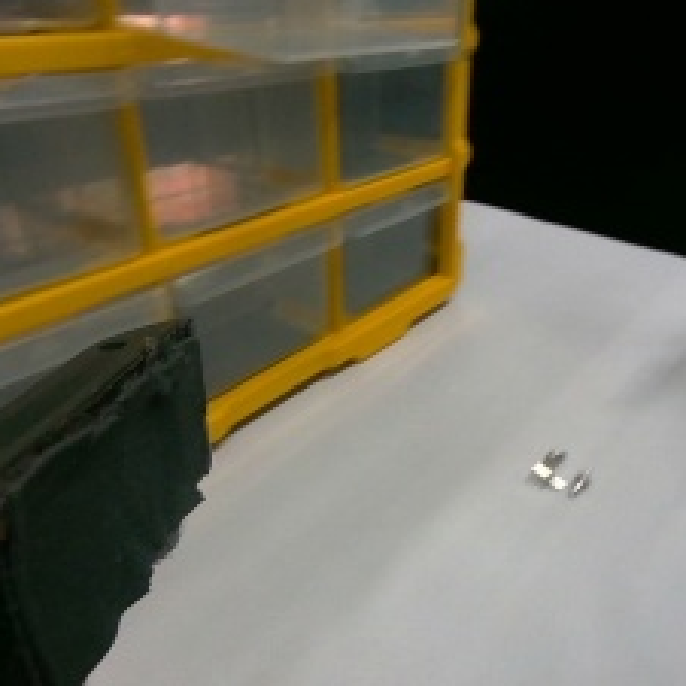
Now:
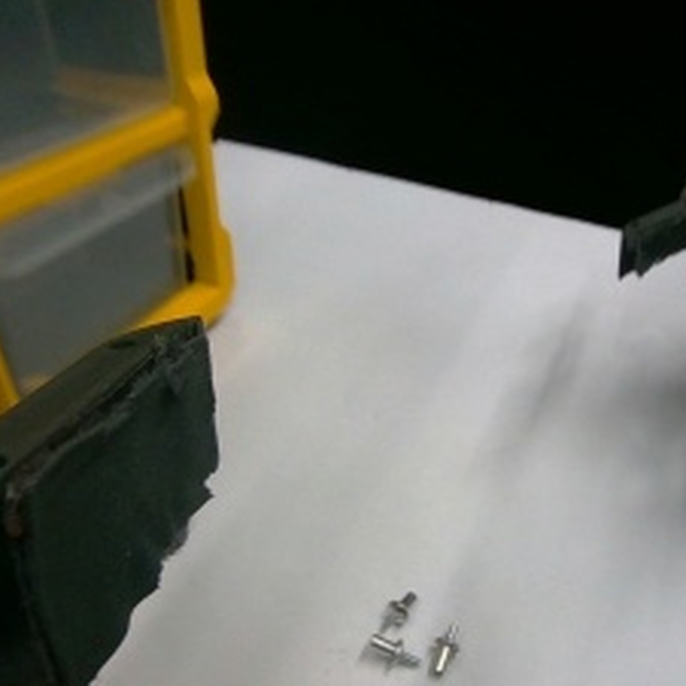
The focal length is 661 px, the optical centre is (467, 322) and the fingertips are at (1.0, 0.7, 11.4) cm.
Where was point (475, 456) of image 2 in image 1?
[613, 397]
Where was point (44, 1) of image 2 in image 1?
[379, 97]
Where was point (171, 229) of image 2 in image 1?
[426, 238]
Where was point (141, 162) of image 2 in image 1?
[420, 188]
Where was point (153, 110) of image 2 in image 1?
[432, 158]
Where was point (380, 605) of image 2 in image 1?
[541, 456]
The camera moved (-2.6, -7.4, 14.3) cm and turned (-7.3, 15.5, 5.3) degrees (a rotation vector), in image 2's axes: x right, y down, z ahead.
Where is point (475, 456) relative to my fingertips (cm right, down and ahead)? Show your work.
In image 1: (613, 397)
Lens distortion: small
With the camera's turn undone = (613, 397) rotated by (7.3, -15.5, -5.3) degrees = (434, 306)
Disparity in y = 306 - 456 = -150 px
Pixels from centre = 306 - 322 = -16 px
Depth = (focal length · move down - pixels from centre · move ahead) / disparity = (661 · (-7.4) - (-16) · 14.3) / (-150) = (-4891.4 - (-228.8)) / (-150) = -4662.6 / (-150) = 31.1 cm
Right of the camera = (x - centre x) · depth / focal length = (475 - 467) · 31.1 / 661 = 0.4 cm
Down from the camera = (y - centre y) · depth / focal length = (456 - 322) · 31.1 / 661 = 6.3 cm
From the fingertips = (right, down, depth) - fingertips = (0.4, 6.3, 31.1) - (1.0, 0.7, 11.4) = (-0.6, 5.6, 19.7) cm
Would the fingertips close on that exact spot? no
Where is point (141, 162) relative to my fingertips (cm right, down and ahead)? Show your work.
In image 1: (420, 188)
Lens distortion: small
With the camera's turn undone = (420, 188) rotated by (7.3, -15.5, -5.3) degrees = (209, 100)
Disparity in x = 209 - 141 = 68 px
Pixels from centre = 209 - 467 = -258 px
Depth = (focal length · move right - pixels from centre · move ahead) / disparity = (661 · (-2.6) - (-258) · 14.3) / 68 = (-1718.6 - (-3689.4)) / 68 = 1970.8 / 68 = 29.0 cm
Right of the camera = (x - centre x) · depth / focal length = (141 - 467) · 29.0 / 661 = -14.3 cm
Down from the camera = (y - centre y) · depth / focal length = (162 - 322) · 29.0 / 661 = -7.0 cm
From the fingertips = (right, down, depth) - fingertips = (-14.3, -7.0, 29.0) - (1.0, 0.7, 11.4) = (-15.3, -7.7, 17.6) cm
Would the fingertips close on that exact spot? no
